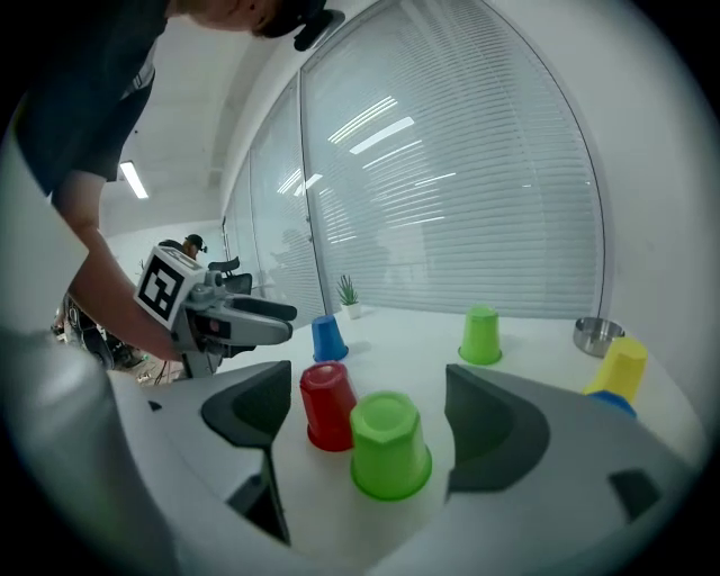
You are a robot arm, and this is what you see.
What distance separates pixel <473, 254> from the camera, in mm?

421

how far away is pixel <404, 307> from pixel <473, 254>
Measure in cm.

28.9

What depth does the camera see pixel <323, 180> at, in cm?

71.9

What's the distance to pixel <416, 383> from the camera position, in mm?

220

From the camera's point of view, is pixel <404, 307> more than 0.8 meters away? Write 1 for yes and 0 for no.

0

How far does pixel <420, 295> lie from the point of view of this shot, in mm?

549

